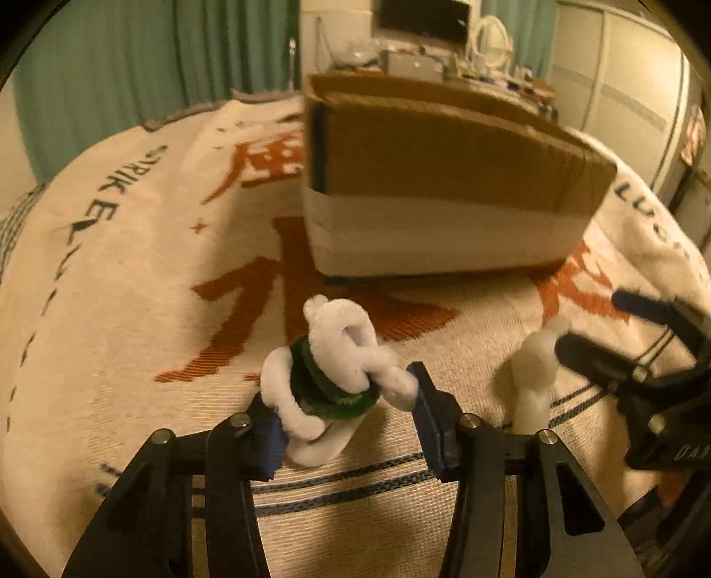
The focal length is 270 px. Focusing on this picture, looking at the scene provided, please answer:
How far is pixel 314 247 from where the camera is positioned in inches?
5.16

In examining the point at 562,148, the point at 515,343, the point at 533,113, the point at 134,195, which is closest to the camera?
the point at 562,148

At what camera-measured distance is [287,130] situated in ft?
1.04

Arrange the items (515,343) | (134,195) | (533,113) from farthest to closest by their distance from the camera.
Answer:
(134,195)
(533,113)
(515,343)

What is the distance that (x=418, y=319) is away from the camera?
5.99 inches

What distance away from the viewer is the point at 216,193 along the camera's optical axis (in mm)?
233

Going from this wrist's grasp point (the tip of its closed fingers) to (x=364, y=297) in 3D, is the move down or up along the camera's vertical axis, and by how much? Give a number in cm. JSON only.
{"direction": "up", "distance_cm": 3.6}

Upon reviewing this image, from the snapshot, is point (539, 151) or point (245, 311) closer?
point (539, 151)

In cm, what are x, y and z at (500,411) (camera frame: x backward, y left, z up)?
(-12.0, -7.7, -5.9)

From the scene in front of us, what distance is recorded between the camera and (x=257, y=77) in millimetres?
1401

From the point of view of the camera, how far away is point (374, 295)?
0.16 m

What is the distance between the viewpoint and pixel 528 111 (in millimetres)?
179

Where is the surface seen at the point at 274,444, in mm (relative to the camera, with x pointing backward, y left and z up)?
(-74, 24, -45)

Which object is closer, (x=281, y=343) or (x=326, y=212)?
(x=326, y=212)

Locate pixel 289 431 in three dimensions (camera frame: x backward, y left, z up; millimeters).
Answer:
(-84, 22, -45)

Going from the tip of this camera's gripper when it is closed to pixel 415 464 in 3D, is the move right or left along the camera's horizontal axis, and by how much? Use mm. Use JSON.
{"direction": "right", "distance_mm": 29}

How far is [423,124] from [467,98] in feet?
0.73

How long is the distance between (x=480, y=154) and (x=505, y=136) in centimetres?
1.5

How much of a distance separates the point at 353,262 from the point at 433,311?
5.7 cm

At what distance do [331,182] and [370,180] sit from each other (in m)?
0.01

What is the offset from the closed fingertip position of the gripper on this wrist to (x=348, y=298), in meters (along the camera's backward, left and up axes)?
(-0.029, 0.002, 0.036)

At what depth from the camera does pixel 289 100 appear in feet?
1.35

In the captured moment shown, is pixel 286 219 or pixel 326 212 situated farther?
pixel 286 219

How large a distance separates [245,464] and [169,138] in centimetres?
51.2

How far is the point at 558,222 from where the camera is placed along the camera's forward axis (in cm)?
13.1

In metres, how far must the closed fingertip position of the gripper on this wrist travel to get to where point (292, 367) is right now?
0.04
